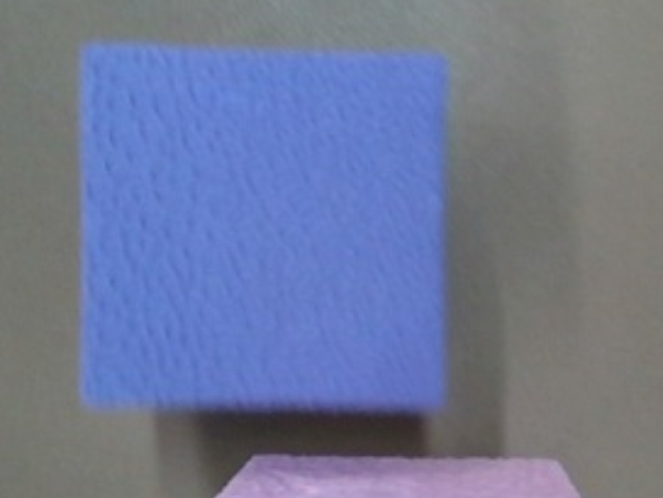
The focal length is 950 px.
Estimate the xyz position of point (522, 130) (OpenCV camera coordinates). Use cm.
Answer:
(4.5, -2.7, 21.8)

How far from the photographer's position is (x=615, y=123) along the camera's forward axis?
0.22 metres

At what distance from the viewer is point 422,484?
158 mm

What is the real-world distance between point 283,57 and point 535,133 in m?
0.08

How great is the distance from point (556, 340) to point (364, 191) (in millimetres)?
81

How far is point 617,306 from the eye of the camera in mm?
216

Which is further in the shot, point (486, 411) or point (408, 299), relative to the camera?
point (486, 411)

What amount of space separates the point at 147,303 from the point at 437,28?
0.329 feet

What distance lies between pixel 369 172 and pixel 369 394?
37 mm

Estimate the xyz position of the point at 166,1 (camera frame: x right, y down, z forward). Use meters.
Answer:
(-0.036, -0.055, 0.221)

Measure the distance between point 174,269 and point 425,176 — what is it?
0.144ft

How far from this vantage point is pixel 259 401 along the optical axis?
15.9 centimetres

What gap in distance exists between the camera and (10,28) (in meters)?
0.22

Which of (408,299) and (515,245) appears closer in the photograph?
(408,299)

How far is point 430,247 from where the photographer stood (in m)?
0.16

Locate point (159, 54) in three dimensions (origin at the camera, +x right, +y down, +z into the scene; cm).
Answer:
(-2.7, -3.1, 16.1)

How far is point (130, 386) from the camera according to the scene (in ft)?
0.52

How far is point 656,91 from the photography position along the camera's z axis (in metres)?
0.22

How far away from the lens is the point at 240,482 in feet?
0.52

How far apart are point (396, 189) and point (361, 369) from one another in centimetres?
3.1
